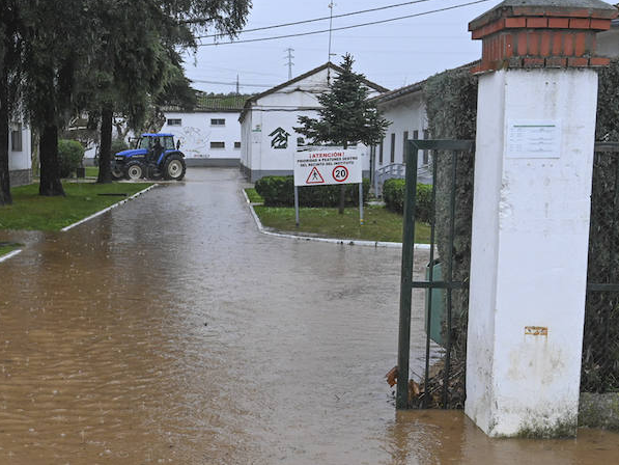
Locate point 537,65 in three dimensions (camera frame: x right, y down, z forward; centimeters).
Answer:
(134, -98, 621)

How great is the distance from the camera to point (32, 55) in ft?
81.0

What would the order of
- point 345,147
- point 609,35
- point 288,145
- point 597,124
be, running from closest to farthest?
1. point 597,124
2. point 609,35
3. point 345,147
4. point 288,145

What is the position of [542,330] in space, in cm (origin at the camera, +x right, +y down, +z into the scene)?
(142, 61, 634)

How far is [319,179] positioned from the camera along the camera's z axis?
23.5 metres

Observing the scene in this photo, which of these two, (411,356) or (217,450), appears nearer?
(217,450)

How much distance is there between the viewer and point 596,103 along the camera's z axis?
21.2 feet

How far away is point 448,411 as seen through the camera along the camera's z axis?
6965 millimetres

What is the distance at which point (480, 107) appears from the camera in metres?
6.68

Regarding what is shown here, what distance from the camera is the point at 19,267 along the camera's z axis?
14.1 meters

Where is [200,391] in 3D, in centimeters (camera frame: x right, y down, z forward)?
(-80, 117, 715)

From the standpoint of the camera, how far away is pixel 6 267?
14029 mm

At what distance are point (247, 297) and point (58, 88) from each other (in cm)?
1954

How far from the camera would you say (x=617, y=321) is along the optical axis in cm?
690

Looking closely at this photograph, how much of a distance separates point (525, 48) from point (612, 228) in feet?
4.55

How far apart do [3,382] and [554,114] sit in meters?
4.23

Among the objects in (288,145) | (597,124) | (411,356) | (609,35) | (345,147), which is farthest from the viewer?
(288,145)

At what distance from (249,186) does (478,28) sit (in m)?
42.9

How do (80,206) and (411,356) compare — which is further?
(80,206)

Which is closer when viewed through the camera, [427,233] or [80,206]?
[427,233]

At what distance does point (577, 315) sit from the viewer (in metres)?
6.37

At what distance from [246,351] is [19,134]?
39959 millimetres

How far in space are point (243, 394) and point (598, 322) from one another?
246 cm
